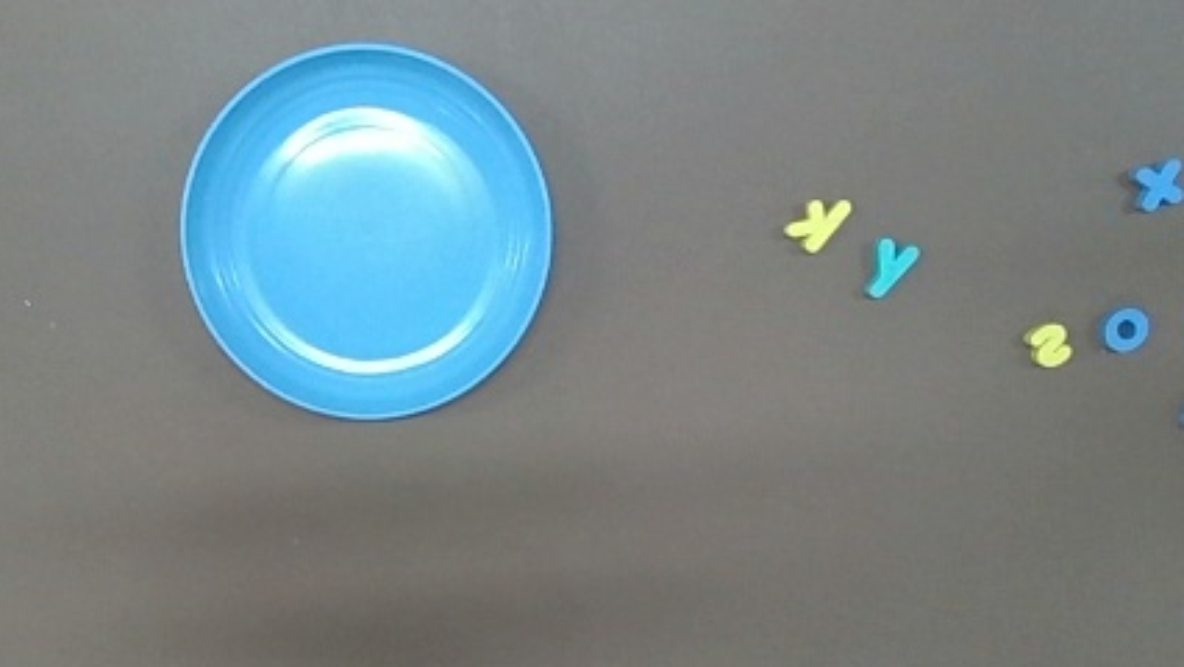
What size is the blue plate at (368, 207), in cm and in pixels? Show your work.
Actual size ~ 19.7 cm
Edge pixels: (366, 45), (366, 418)
Size in the image = 418 - 45 = 373 px
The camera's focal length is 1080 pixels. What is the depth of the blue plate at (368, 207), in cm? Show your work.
Distance = focal length * actual size / size in the image = 1080 * 19.7 / 373 = 57.0 cm
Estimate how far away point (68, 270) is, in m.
0.60
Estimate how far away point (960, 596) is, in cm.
64.5
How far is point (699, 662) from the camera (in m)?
0.65
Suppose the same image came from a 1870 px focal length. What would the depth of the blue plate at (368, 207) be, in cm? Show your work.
Distance = focal length * actual size / size in the image = 1870 * 19.7 / 373 = 98.8 cm
